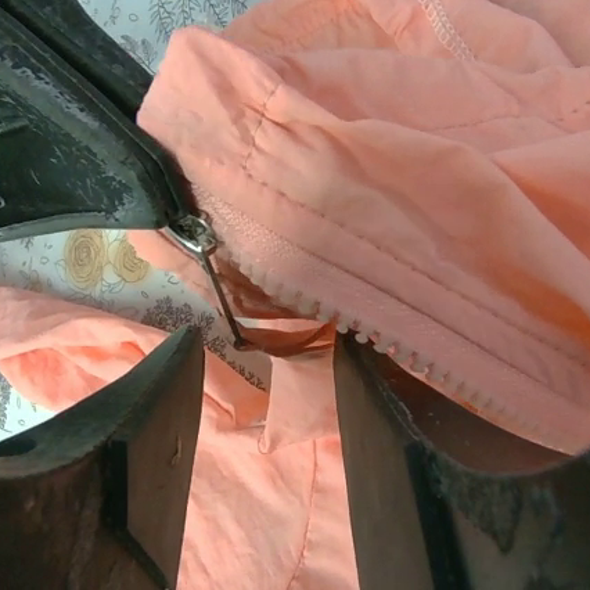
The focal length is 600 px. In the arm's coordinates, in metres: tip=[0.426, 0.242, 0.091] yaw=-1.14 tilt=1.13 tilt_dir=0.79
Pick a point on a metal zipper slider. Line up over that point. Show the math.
Metal zipper slider: pixel (193, 233)
Spot straight below the gripper: (402, 339)
Gap right in the image ≈ 0.010 m (measured in the arm's xy plane; from this camera angle, the point appears left of the landing spot)
Gap up in the image ≈ 0.020 m
Image right, in the arm's axes = (cos(yaw), sin(yaw)) = (cos(-1.14), sin(-1.14)) = (0.418, -0.909)
Image up, in the arm's axes = (-sin(yaw), cos(yaw)) = (0.909, 0.418)
Move = gap right · image right + gap up · image up = 0.010 · (0.418, -0.909) + 0.020 · (0.909, 0.418) = (0.022, -0.001) m
Goal = tip + move = (0.426, 0.242) + (0.022, -0.001) = (0.448, 0.241) m
Distance to move = √(0.022² + (-0.001)²) = 0.022 m
Lined up before the move (within 0.02 m)? 0.022 ≥ 0.02, so no
